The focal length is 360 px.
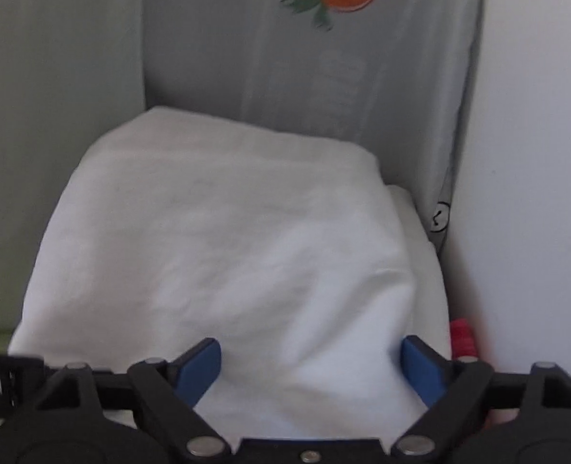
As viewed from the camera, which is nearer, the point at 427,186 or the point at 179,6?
the point at 179,6

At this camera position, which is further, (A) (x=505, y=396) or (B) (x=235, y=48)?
(B) (x=235, y=48)

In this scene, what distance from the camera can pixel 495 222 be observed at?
6.87 inches

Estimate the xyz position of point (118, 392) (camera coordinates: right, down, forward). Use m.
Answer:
(-0.043, 0.039, 0.076)

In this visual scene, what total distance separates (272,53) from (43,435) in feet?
0.722

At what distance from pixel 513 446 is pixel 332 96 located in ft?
0.729

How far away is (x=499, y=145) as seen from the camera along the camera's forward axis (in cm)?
16.6

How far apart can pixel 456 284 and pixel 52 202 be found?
306 millimetres

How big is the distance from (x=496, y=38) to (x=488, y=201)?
0.317ft

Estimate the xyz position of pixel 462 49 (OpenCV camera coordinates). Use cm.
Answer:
(10.9, -11.9, 18.7)

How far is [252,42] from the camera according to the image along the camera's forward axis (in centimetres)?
19.9

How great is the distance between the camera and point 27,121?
18.6 cm

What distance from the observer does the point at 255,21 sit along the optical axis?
19.0 centimetres

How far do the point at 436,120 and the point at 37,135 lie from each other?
0.906 ft

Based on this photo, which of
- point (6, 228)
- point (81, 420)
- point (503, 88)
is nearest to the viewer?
point (81, 420)

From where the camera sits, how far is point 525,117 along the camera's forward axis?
0.137 metres

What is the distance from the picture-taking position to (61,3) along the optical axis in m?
0.147

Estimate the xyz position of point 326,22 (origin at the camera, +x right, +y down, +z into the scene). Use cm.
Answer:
(2.3, -13.1, 19.5)

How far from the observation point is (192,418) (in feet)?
0.203

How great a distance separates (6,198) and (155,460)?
27.1cm

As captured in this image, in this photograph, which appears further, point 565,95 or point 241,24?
point 241,24

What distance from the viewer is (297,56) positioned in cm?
20.8

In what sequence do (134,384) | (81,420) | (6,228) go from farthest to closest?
(6,228), (134,384), (81,420)
